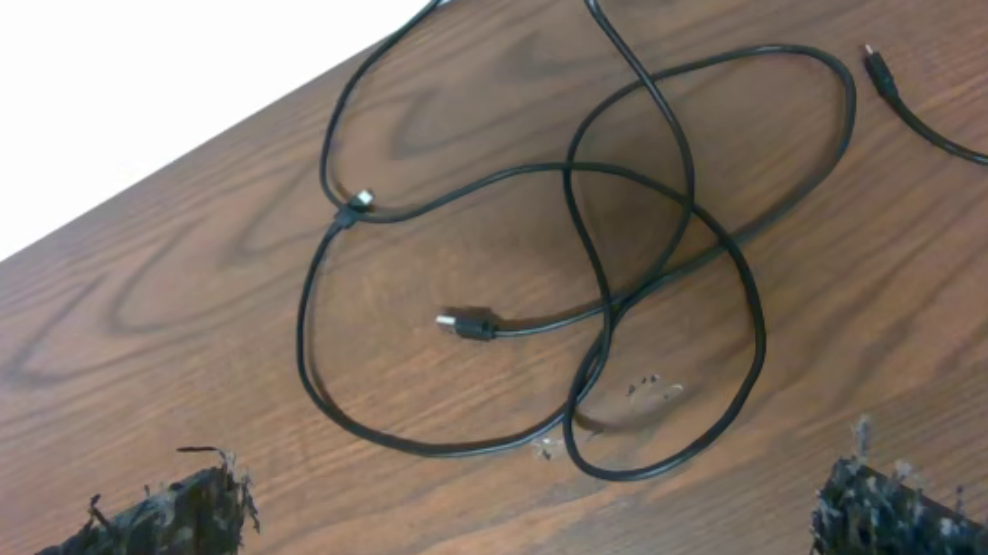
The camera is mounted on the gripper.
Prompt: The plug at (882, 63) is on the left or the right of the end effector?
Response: right

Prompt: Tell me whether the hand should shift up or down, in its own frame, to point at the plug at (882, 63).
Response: up

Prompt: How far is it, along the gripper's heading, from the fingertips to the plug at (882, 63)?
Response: 258 mm

